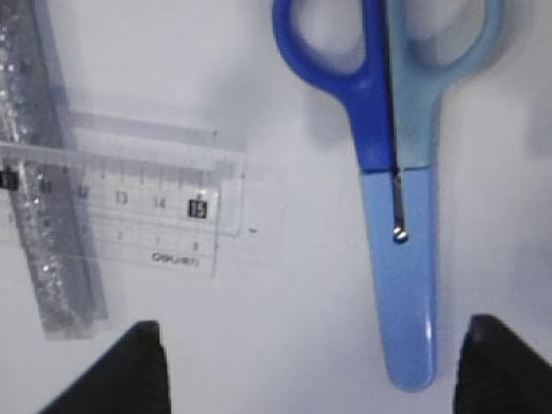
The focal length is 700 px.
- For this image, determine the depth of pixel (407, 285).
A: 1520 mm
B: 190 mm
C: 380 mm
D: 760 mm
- B: 190 mm
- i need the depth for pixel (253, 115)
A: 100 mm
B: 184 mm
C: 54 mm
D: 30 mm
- B: 184 mm
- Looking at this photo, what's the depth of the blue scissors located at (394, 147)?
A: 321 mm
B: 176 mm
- B: 176 mm
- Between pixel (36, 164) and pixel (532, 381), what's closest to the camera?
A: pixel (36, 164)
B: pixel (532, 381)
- B: pixel (532, 381)
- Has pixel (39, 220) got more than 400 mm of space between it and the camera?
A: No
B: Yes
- A: No
